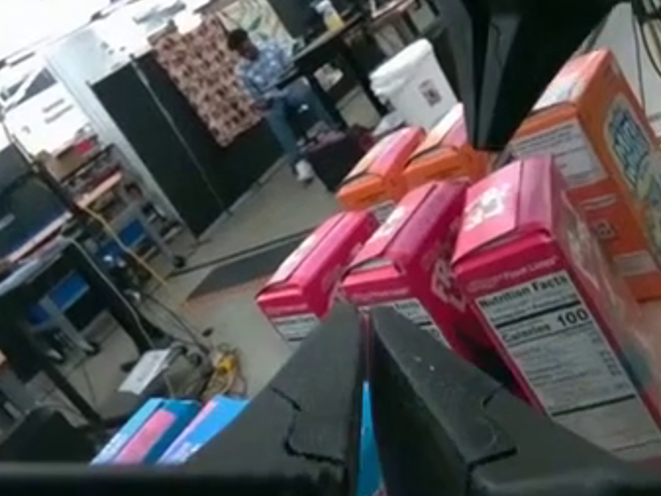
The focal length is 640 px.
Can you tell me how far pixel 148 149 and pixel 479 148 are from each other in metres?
5.32

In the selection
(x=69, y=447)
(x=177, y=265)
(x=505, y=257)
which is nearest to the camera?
(x=505, y=257)

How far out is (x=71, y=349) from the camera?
13.805 feet

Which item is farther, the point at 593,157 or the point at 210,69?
the point at 210,69

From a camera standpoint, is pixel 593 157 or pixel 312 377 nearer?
pixel 312 377

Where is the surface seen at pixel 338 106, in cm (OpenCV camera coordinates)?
(5.8, -109.1, 487.4)

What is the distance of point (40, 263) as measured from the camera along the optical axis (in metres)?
2.98

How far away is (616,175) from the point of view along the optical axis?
32.0cm

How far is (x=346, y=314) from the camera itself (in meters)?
0.10

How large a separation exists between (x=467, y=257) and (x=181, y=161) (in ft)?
17.73

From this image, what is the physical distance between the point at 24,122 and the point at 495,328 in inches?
202.71

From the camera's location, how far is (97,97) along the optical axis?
5055mm

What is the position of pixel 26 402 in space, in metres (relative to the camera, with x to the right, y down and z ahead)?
(-1.286, 0.655, 2.653)

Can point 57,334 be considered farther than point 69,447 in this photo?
Yes

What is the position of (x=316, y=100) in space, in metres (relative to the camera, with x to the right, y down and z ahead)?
(-0.105, -1.100, 4.709)

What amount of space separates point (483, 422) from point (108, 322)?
4.64m

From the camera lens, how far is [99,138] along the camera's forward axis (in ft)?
16.62

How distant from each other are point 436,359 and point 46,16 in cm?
531.1

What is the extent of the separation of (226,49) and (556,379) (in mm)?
5554

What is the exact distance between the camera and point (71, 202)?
317.8 centimetres

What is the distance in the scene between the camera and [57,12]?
464.0 cm

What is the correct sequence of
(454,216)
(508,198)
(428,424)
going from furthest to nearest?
(454,216), (508,198), (428,424)

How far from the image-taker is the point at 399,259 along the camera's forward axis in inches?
10.74
